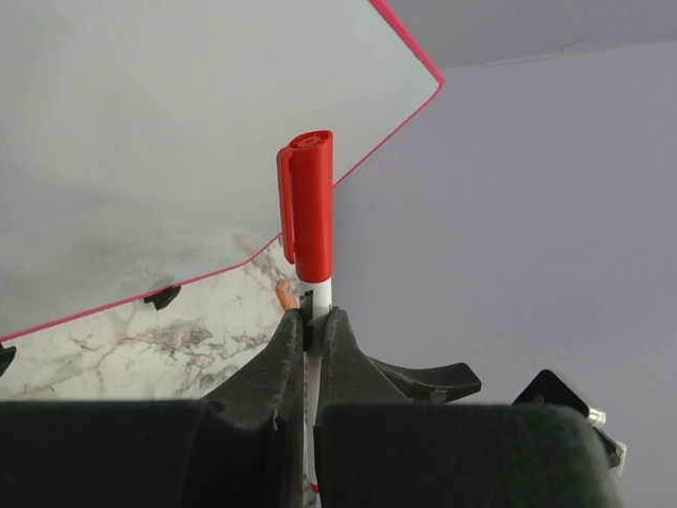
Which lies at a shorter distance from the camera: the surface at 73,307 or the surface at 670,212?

the surface at 73,307

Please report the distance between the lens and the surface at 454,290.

about 77.7 centimetres

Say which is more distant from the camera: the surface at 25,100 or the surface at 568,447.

the surface at 25,100

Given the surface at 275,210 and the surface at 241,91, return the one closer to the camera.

the surface at 241,91

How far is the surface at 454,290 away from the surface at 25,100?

about 70.6 centimetres

